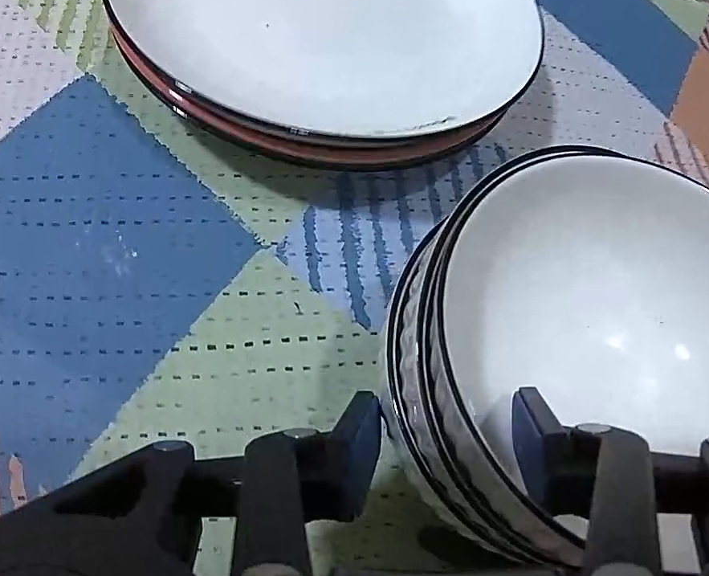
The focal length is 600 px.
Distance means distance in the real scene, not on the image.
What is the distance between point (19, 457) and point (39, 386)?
0.087ft

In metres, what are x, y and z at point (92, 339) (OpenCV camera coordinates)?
(-0.095, 0.019, 0.202)

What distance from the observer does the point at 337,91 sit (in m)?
0.24

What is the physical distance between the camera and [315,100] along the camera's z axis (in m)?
0.24

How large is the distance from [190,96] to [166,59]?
37 millimetres

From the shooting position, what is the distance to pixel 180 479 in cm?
8.7

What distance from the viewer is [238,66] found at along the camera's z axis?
0.23m

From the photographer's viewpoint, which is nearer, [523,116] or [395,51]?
[395,51]

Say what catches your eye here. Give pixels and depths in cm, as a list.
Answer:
- bench (58,251): 21.0 cm

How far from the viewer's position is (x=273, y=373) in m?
0.22

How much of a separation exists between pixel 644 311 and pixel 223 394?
0.15 metres

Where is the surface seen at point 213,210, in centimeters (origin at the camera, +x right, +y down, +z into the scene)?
(-5.7, -3.0, 23.5)

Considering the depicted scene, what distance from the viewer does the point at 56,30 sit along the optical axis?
0.24 m

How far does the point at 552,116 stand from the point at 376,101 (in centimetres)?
11.9

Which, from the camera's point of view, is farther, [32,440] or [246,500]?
[32,440]

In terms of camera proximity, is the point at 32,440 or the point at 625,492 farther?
the point at 32,440

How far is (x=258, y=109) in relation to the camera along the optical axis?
0.736ft

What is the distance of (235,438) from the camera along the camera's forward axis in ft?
0.67
